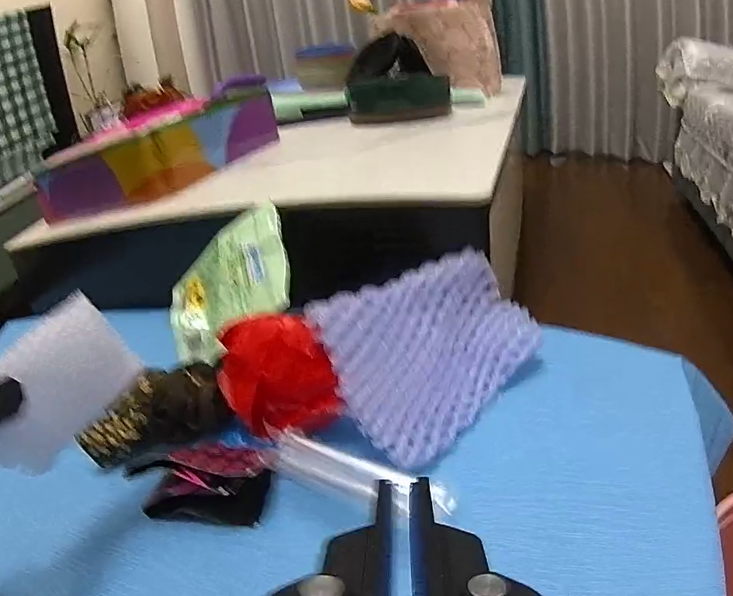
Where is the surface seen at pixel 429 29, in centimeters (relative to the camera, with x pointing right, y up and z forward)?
(9.9, 47.6, 73.6)

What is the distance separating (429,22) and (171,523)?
0.817 m

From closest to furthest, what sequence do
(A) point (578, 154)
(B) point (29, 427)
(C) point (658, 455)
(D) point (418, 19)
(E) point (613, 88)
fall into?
(B) point (29, 427) → (C) point (658, 455) → (D) point (418, 19) → (E) point (613, 88) → (A) point (578, 154)

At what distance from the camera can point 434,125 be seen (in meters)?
0.553

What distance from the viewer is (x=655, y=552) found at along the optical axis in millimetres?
166

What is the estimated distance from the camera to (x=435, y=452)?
23.6 centimetres

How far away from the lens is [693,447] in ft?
0.694

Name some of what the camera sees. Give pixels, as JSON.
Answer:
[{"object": "clear sleeve", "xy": [352, 469]}]

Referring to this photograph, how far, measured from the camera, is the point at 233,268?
13.07 inches

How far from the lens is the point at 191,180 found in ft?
1.489

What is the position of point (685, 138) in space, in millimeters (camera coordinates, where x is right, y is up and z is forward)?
(964, 546, 1189)

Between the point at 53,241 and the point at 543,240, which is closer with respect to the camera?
the point at 53,241

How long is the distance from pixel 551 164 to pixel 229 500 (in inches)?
76.10

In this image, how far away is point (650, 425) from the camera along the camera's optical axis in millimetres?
233

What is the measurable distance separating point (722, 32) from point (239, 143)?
6.844 ft

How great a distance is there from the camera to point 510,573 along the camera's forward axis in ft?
0.576

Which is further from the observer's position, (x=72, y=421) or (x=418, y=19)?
(x=418, y=19)

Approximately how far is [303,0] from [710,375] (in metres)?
2.160
